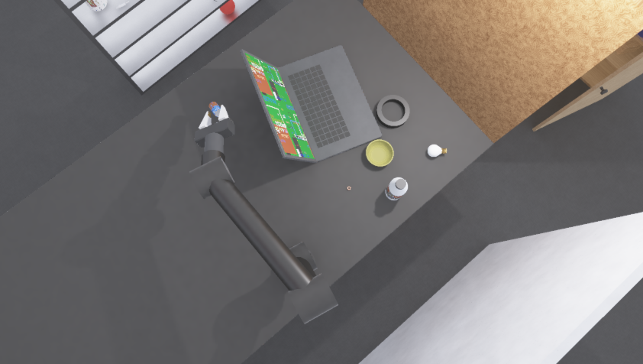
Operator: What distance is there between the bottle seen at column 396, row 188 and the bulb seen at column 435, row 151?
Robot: 0.20 m.
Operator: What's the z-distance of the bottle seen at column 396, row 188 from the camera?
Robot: 1.34 m.
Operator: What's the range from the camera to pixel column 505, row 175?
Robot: 2.22 m.
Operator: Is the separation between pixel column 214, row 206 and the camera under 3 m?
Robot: Yes.
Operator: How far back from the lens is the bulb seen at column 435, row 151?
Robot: 1.44 m.
